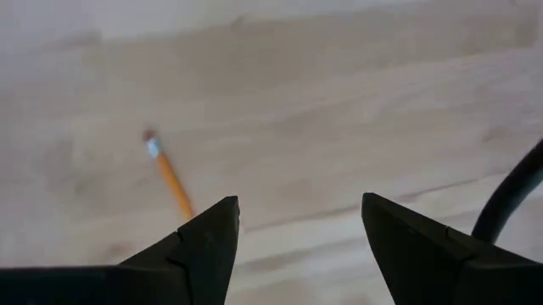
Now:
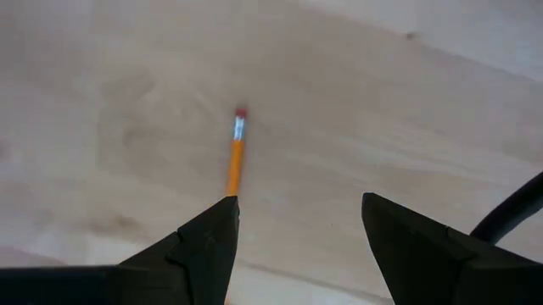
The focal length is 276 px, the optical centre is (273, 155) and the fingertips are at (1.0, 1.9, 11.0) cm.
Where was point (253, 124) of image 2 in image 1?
[163, 139]
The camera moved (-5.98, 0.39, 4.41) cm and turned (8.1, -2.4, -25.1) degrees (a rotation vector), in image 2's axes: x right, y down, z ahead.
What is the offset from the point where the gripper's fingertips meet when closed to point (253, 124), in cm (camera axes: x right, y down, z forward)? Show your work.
In image 1: (163, 139)
Lens distortion: small
Corrected for the turn = (163, 139) rotated by (-8.1, 2.4, 25.1) degrees = (185, 135)
Disparity in x = 185 - 253 = -68 px
Pixels from centre = 185 - 273 = -88 px
Depth = (focal length * move right - pixels from centre * move ahead) / disparity = (276 * (-5.98) - (-88) * 4.41) / (-68) = (-1650.48 - (-388.08)) / (-68) = -1262.4 / (-68) = 18.6 cm
Right of the camera = (x - centre x) * depth / focal length = (253 - 273) * 18.6 / 276 = -1.3 cm
Down from the camera = (y - centre y) * depth / focal length = (124 - 155) * 18.6 / 276 = -2.1 cm
Offset = (right, down, depth) - fingertips = (-1.3, -2.1, 18.6) - (1.0, 1.9, 11.0) = (-2.3, -4.0, 7.6) cm
If I closed now, would that point be between the fingertips? no
